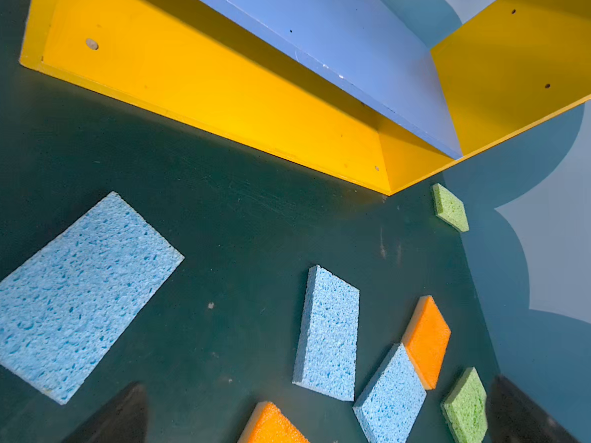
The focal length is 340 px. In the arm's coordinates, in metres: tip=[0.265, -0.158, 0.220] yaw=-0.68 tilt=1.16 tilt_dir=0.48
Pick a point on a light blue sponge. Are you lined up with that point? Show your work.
Light blue sponge: pixel (45, 323)
Spot straight below the gripper: (98, 406)
Gap right in the image ≈ -0.045 m
Gap up in the image ≈ 0.042 m
Image right, in the arm's axes = (cos(yaw), sin(yaw)) = (cos(-0.68), sin(-0.68)) = (0.778, -0.629)
Image up, in the arm's axes = (-sin(yaw), cos(yaw)) = (0.629, 0.778)
Move = gap right × image right + gap up × image up = -0.045 × (0.778, -0.629) + 0.042 × (0.629, 0.778) = (-0.009, 0.061) m
Goal = tip + move = (0.265, -0.158) + (-0.009, 0.061) = (0.256, -0.097) m
Distance to move = √((-0.009)² + 0.061²) = 0.062 m
Lined up (within 0.02 m)? 0.062 ≥ 0.02, so no
